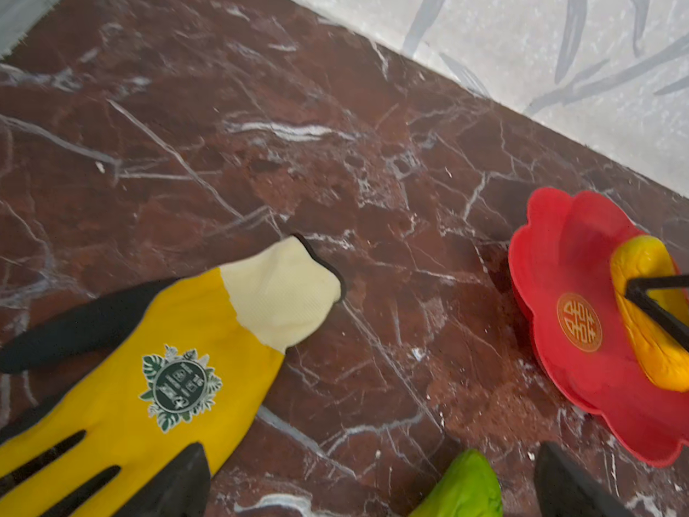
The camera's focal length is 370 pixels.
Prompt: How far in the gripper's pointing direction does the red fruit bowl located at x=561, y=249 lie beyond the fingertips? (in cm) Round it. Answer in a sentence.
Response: Counting only the direction the gripper points, the red fruit bowl is ahead of the jaw tips by 31 cm.

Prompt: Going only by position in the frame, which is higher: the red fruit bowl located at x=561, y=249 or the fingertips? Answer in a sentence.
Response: In the frame, the red fruit bowl located at x=561, y=249 appears higher than the fingertips.

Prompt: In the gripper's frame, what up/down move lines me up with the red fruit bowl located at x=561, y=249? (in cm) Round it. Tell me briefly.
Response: Go 10 cm down.

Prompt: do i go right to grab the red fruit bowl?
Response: Yes

